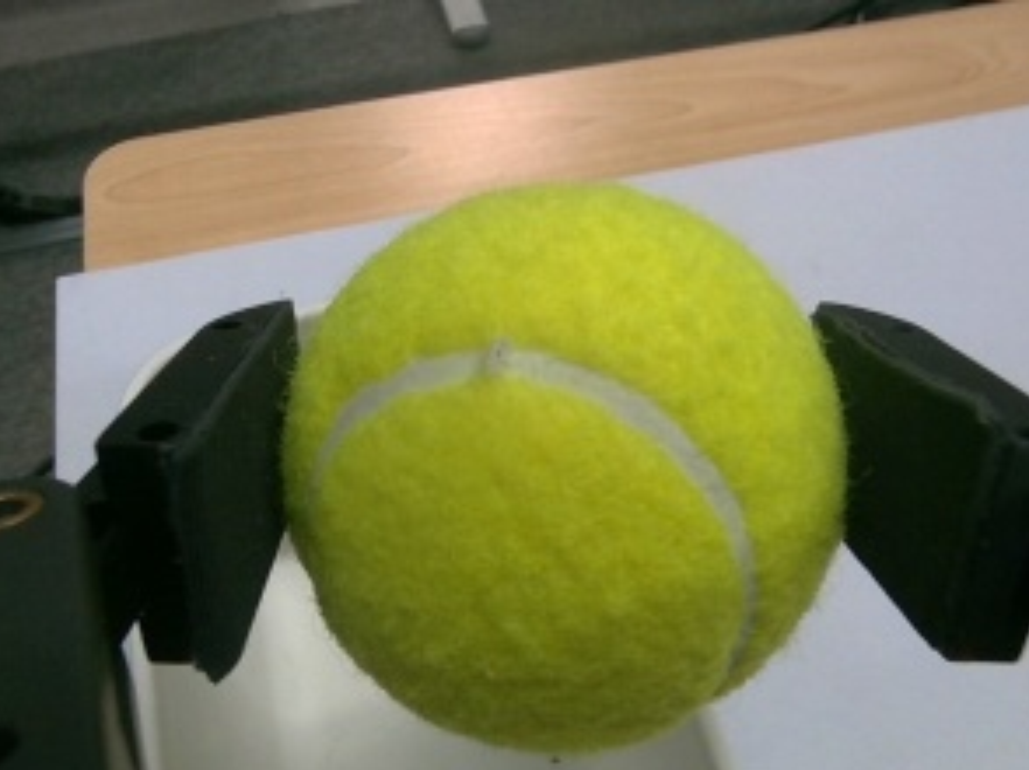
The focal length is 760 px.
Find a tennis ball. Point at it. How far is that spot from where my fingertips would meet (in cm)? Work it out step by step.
Where the fingertips would meet: pixel (537, 387), depth ≈ 10.8 cm
Tennis ball: pixel (561, 446), depth ≈ 7.5 cm
Forward = object depth - fingertip depth = 7.5 - 10.8 = -3.3 cm
Right of the fingertips ≈ 0.1 cm
Down from the fingertips ≈ 0.7 cm
Total distance = √(forward² + right² + down²) = √((-3.3)² + 0.1² + 0.7²) = 3.4 cm
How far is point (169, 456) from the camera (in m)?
0.074
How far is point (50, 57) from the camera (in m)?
1.412
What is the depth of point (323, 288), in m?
0.293
